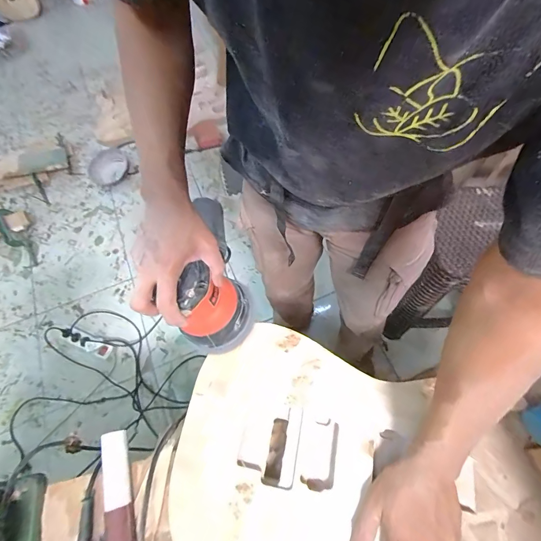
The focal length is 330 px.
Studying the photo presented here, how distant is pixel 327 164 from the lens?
0.324 meters

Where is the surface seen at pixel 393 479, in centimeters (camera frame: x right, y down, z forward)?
(14.1, 23.9, 37.9)

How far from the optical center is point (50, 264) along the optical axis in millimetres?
1376

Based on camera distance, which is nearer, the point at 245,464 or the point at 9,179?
the point at 245,464

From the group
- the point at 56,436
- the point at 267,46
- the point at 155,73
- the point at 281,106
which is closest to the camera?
the point at 267,46

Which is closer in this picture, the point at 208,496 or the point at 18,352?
the point at 208,496

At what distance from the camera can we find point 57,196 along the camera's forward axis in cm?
151.6

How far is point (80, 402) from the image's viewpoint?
114.4cm

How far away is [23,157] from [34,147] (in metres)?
0.109

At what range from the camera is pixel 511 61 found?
177 millimetres

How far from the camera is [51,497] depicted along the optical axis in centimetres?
45.2

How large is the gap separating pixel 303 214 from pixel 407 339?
2.727 feet

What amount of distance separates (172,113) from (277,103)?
15.6 centimetres

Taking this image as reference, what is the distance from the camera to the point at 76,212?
1.480m

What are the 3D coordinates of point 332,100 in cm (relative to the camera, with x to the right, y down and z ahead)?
(4.7, -12.9, 24.9)

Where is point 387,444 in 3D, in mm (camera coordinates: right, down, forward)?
(153, 227, 432)

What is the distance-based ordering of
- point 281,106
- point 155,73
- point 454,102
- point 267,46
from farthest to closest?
point 155,73
point 281,106
point 267,46
point 454,102

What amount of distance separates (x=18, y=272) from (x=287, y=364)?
1.372 meters

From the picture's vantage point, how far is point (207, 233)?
0.398 metres

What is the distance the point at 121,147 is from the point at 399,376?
157.3 cm

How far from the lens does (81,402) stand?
45.02 inches

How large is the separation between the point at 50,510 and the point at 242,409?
0.928ft

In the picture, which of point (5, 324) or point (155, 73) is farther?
point (5, 324)
